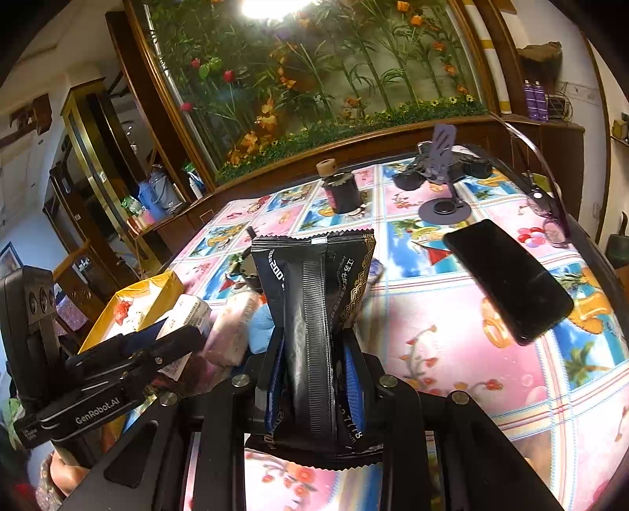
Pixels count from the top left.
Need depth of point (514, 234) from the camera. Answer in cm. The depth is 20.9 centimeters.
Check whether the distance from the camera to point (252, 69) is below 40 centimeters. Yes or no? no
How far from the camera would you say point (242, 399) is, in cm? 7.1 centimeters, roughly.
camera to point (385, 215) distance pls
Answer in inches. About 13.9 inches from the camera.
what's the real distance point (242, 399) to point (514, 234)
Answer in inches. About 12.3 inches, straight-line.
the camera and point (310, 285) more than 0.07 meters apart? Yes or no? yes
